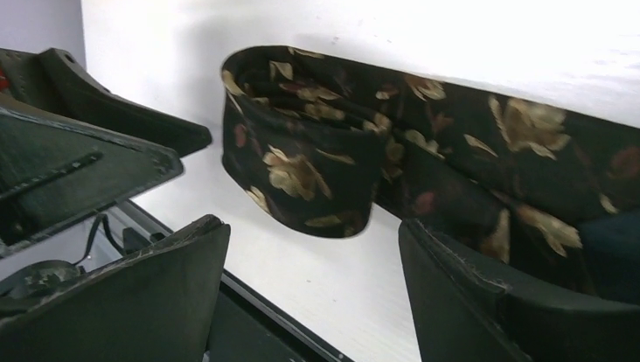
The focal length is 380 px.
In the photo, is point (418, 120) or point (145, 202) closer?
point (418, 120)

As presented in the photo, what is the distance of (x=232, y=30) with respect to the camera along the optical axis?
27.6 cm

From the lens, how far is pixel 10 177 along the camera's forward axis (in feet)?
0.54

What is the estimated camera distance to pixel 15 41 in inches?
19.78

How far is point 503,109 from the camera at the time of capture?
0.15 m

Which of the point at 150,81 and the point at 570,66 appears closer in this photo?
the point at 570,66

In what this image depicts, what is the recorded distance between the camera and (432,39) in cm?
17.4

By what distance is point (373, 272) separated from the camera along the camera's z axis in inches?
8.61

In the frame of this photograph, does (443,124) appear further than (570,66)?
Yes

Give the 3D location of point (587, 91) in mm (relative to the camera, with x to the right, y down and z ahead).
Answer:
(97, -33, 136)

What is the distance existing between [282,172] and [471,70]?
3.66 inches

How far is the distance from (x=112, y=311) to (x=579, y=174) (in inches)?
5.96

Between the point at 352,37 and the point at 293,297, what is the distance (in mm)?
181

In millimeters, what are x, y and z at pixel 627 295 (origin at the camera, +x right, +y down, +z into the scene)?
(105, 39, 128)

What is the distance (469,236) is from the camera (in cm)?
16.0

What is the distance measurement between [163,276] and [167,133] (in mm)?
191

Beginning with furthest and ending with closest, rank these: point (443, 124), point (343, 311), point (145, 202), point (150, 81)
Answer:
point (145, 202) → point (150, 81) → point (343, 311) → point (443, 124)

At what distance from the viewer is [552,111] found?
14.0cm

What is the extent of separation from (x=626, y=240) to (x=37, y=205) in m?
0.24

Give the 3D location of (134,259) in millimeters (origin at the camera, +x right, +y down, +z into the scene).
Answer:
(-48, 20, 96)

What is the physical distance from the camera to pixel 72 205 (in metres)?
0.17

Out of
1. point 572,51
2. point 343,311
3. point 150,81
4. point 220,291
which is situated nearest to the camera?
point 572,51

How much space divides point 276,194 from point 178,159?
51 mm
